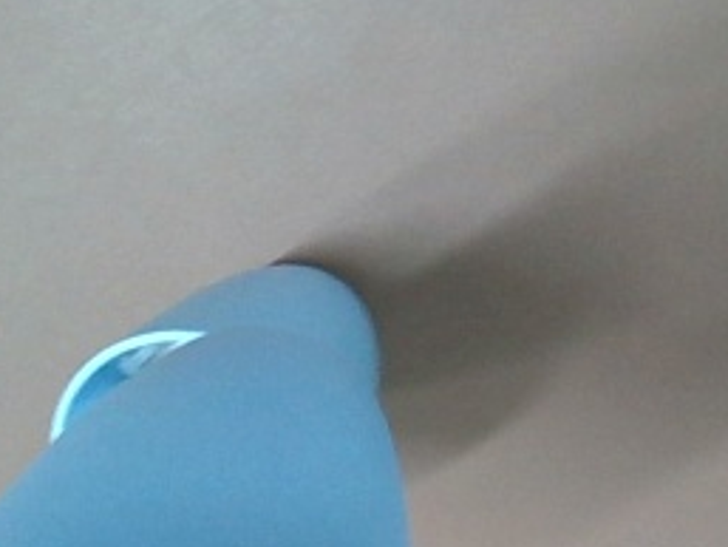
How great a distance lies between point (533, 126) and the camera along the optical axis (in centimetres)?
34.2

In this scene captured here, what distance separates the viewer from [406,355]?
1.220 feet

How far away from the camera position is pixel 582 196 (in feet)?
1.131

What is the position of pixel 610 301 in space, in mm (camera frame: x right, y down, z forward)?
(80, 9, 352)

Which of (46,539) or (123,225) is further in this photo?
(123,225)

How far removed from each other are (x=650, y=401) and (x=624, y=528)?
5.0 cm

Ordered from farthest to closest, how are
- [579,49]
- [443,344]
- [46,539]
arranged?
1. [443,344]
2. [579,49]
3. [46,539]

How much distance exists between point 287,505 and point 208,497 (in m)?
0.012

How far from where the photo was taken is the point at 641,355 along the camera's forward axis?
1.165ft

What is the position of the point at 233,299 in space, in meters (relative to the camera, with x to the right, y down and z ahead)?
(-0.035, 0.008, 0.303)

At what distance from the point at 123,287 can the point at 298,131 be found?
0.084 m

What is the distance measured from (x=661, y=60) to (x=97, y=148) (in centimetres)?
18.2

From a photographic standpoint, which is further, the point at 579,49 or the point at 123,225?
the point at 123,225

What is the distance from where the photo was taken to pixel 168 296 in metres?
0.382

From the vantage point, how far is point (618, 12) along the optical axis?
0.327 metres

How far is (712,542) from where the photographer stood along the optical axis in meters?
0.369

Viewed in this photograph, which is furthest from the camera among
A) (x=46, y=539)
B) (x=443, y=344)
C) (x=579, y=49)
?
(x=443, y=344)

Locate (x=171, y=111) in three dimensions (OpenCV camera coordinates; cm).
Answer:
(-6.0, -5.0, 36.4)

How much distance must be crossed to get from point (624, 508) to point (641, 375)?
0.166 ft

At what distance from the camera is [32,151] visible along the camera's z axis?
1.238ft

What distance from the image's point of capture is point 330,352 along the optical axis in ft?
0.735

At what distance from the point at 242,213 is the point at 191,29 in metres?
0.059
